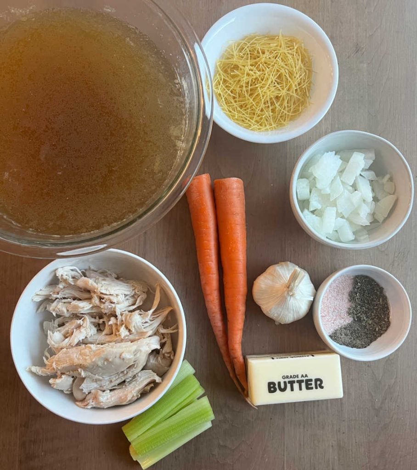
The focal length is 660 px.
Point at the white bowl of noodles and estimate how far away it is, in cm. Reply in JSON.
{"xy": [275, 26], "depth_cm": 57.3}
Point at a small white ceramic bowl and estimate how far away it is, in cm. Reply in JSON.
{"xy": [37, 342], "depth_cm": 54.6}
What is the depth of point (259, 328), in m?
0.593
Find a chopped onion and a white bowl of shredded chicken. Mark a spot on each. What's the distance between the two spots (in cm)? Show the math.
Chopped onion: pixel (344, 195), depth: about 57.3 cm
White bowl of shredded chicken: pixel (98, 336), depth: about 53.8 cm
Offset across the image: about 24.0 cm
Depth offset = 57.3 - 53.8 = 3.5 cm
Distance = sqrt(offset across the image^2 + depth offset^2) = sqrt(24.0^2 + 3.5^2) = 24.3 cm
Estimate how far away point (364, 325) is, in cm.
58.9
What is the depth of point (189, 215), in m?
0.595
